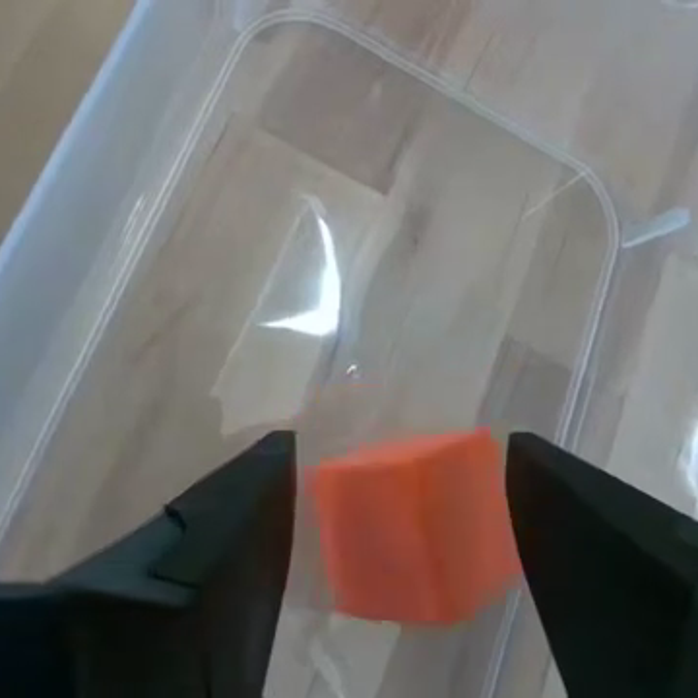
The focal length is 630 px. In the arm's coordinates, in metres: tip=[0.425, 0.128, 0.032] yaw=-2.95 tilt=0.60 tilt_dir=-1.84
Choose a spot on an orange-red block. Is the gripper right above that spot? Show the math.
Orange-red block: pixel (408, 524)
Spot straight below the gripper: (388, 465)
Gap right in the picture ≈ 0.004 m
Gap up in the picture ≈ -0.012 m
Picture right, in the arm's axes = (cos(yaw), sin(yaw)) = (cos(-2.95), sin(-2.95)) = (-0.982, -0.190)
Picture up, in the arm's axes = (-sin(yaw), cos(yaw)) = (0.190, -0.982)
Move = gap right · picture right + gap up · picture up = 0.004 · (-0.982, -0.190) + (-0.012) · (0.190, -0.982) = (-0.006, 0.011) m
New position = tip + move = (0.425, 0.128) + (-0.006, 0.011) = (0.419, 0.139) m
Length of the move = √((-0.006)² + 0.011²) = 0.013 m
Lined up (within 0.02 m)? 0.013 < 0.02, so yes
